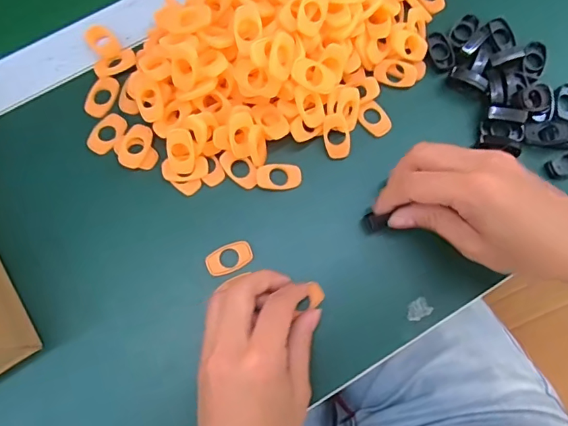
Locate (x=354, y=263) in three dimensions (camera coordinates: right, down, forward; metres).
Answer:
(0.051, 0.037, 0.345)

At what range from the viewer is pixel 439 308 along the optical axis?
0.335m

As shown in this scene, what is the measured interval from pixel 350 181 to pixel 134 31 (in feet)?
0.686

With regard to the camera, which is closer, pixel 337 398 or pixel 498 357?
pixel 498 357

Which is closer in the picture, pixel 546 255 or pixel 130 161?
pixel 546 255

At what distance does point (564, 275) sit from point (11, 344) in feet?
1.073

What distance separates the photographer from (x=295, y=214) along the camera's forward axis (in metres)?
0.351

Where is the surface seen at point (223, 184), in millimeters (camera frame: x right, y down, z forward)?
(-45, -21, 351)

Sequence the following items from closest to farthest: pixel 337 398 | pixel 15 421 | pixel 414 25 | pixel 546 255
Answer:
1. pixel 546 255
2. pixel 15 421
3. pixel 414 25
4. pixel 337 398

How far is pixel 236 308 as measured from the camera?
28.0 cm

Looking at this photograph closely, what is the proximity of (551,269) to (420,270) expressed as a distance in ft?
0.290

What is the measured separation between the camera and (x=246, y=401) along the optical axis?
10.02 inches

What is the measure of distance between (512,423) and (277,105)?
0.337 m

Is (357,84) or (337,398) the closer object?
(357,84)

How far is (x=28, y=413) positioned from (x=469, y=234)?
1.029 ft

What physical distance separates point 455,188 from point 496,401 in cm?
24.9

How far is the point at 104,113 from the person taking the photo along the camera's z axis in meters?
0.361

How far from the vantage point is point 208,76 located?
0.319 metres

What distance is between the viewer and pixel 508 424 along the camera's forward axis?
41.1 centimetres

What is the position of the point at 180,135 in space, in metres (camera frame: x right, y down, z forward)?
(-0.072, -0.054, 0.332)

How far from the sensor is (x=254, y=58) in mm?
309

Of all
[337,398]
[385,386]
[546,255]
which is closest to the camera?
[546,255]

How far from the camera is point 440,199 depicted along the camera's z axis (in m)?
0.288
